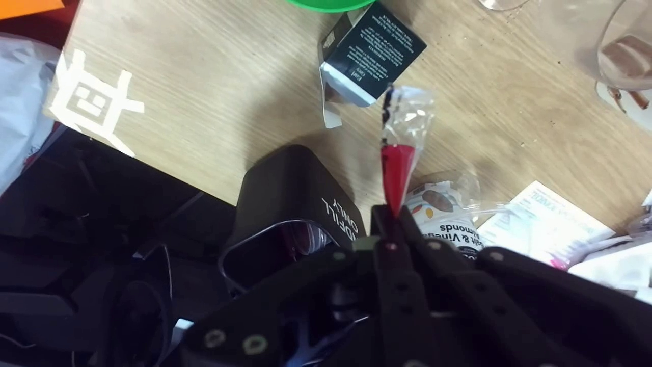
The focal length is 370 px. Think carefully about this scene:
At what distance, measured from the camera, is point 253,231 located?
35.4cm

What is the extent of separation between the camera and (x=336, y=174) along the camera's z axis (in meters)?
0.52

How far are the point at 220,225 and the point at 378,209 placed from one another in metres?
1.31

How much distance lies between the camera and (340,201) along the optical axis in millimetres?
454

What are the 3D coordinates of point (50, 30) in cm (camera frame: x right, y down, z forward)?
(-38.3, -21.5, 52.0)

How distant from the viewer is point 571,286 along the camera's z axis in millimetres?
105

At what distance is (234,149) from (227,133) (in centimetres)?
2.4

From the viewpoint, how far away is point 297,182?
0.39 meters

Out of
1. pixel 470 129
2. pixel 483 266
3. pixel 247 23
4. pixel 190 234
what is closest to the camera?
pixel 483 266

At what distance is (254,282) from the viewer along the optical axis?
441 mm

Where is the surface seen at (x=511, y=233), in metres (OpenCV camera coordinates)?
(0.311, 0.080, 0.626)

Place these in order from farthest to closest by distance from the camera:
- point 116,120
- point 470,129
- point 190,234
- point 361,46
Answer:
point 190,234, point 470,129, point 116,120, point 361,46

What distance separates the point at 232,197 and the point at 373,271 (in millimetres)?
429

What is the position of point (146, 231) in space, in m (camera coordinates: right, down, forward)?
(-0.558, 0.144, 1.163)

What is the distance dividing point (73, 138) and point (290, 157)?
110.7 cm

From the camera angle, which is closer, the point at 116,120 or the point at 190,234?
the point at 116,120

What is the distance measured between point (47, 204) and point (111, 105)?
1.23 meters

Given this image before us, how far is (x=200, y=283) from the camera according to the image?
1.52m

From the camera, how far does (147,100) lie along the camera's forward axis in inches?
17.10

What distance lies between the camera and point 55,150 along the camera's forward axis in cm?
124.3

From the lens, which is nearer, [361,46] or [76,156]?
[361,46]

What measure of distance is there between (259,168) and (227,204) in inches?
36.43

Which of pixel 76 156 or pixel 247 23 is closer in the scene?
pixel 247 23
